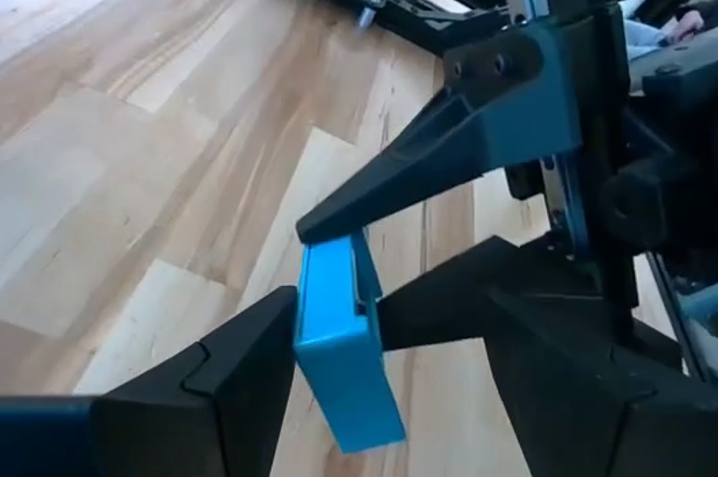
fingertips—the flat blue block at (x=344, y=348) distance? I estimate 23 millimeters.
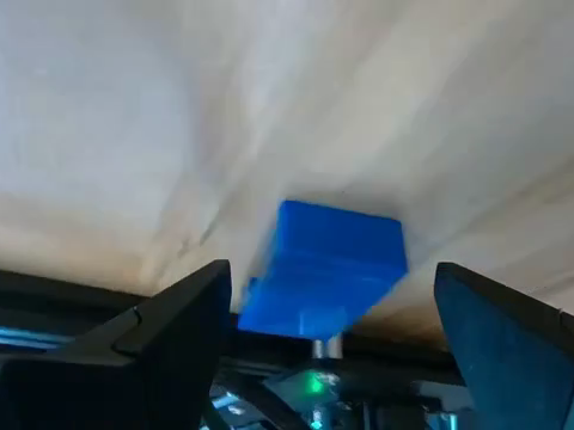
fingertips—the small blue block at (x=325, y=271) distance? I estimate 13 millimeters.
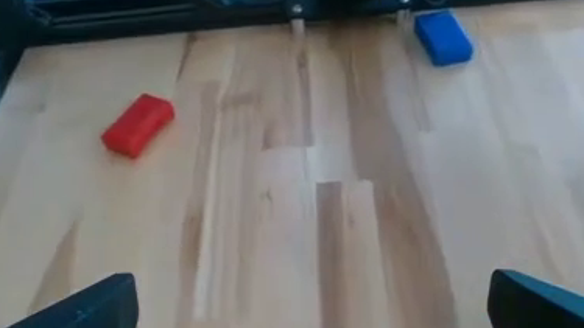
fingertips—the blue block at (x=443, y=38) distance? I estimate 423 millimeters.
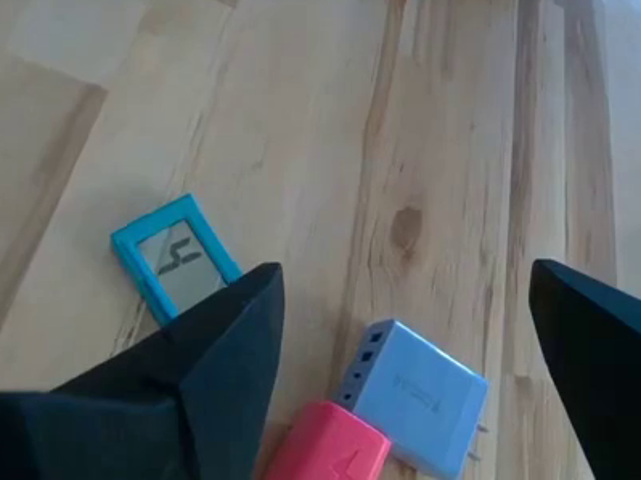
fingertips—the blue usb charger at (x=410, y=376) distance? I estimate 124 millimeters.
